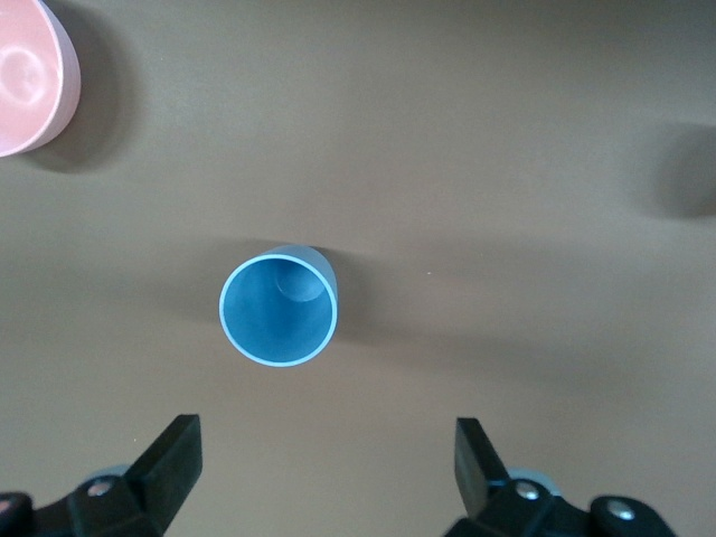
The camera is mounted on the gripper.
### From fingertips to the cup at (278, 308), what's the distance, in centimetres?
The fingertips are 22.0 centimetres from the cup at (278, 308).

